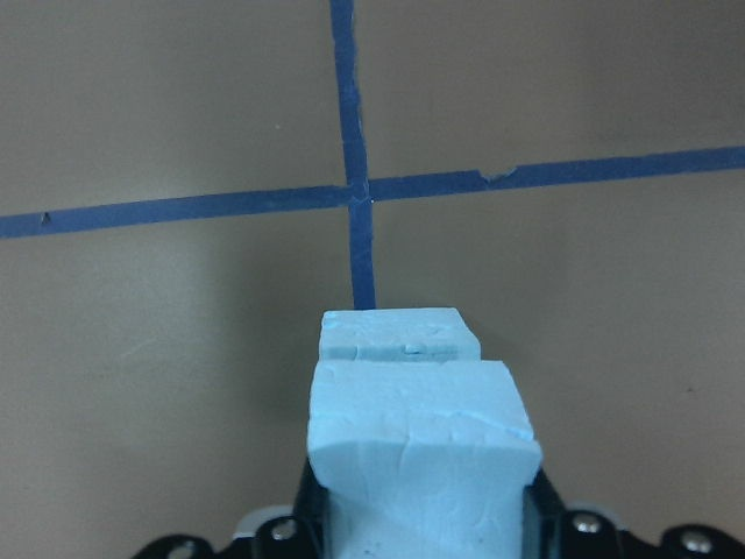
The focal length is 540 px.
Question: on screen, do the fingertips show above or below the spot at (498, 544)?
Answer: above

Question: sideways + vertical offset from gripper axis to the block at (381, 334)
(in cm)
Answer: 1.1 centimetres left, 3.1 centimetres up

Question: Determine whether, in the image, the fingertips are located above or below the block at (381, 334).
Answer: below

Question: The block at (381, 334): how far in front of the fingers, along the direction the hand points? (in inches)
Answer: 2.1 inches

